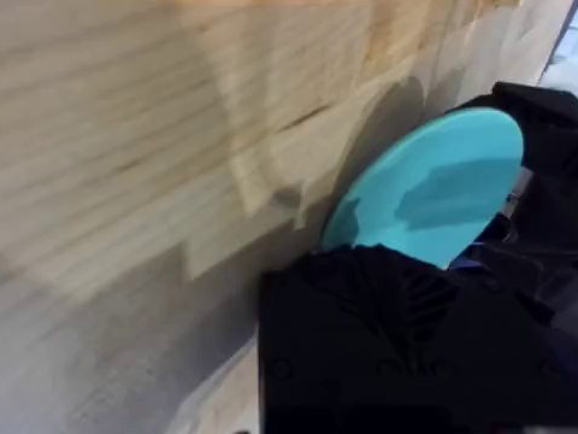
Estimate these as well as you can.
Could you work out the distance between the spot at pixel 217,171 and the spot at pixel 104,54 (m)? Leave out the unit.
0.045
Distance, the spot at pixel 31,134 to the spot at pixel 194,328 (m)? Leave out the unit.
0.083
Estimate how far the spot at pixel 395,297 lies from the spot at pixel 378,238 in the physical scene. [m] Leave out the unit.
0.043
i need the depth for the spot at pixel 217,171
[m] Leave out the unit.
0.112
Taking the spot at pixel 194,328 as the reference, how far behind it is the spot at pixel 378,238 in depth (m)? Leave out the unit.
0.071
Which is at less depth: the spot at pixel 104,54 or the spot at pixel 395,297?
spot at pixel 104,54
Which is more close to camera, the spot at pixel 361,111 or the spot at pixel 31,134?
spot at pixel 31,134
